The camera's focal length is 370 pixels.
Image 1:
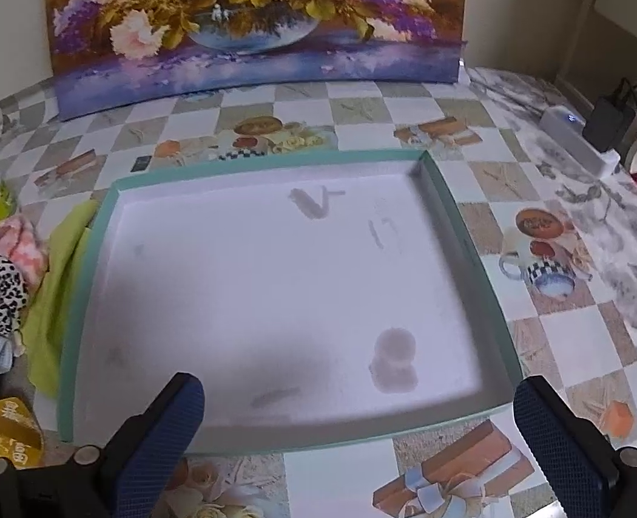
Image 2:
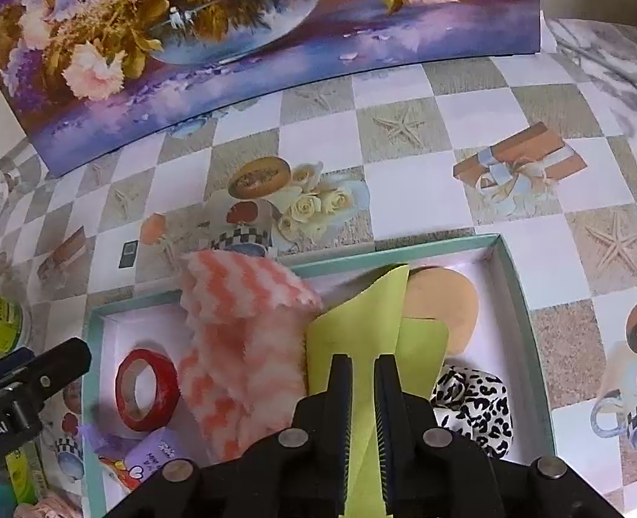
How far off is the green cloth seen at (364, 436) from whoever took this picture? approximately 14.6 cm
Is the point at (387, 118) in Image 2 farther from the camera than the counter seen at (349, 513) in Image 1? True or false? true
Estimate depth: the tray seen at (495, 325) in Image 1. approximately 22.2 cm
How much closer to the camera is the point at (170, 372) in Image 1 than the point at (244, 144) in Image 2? 8.3 cm
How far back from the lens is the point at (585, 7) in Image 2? approximately 27.6 cm
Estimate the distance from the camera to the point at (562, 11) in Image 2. approximately 28.8 cm
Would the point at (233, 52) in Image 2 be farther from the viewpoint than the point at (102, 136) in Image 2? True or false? false
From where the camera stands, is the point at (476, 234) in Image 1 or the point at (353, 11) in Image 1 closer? the point at (476, 234) in Image 1
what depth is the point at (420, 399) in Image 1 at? approximately 21.3 cm
